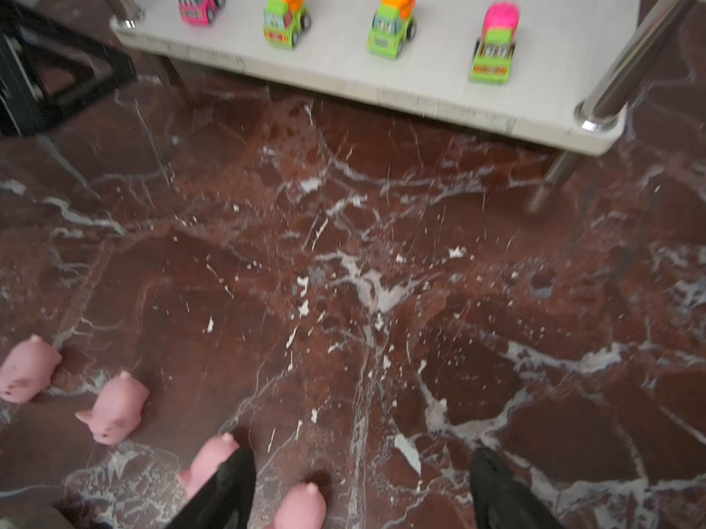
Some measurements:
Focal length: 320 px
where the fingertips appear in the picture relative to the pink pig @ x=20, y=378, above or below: below
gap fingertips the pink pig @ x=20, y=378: 30.9 cm
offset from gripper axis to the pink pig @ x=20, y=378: left by 26.5 cm and down by 8.8 cm
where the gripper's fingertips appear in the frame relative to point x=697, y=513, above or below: above
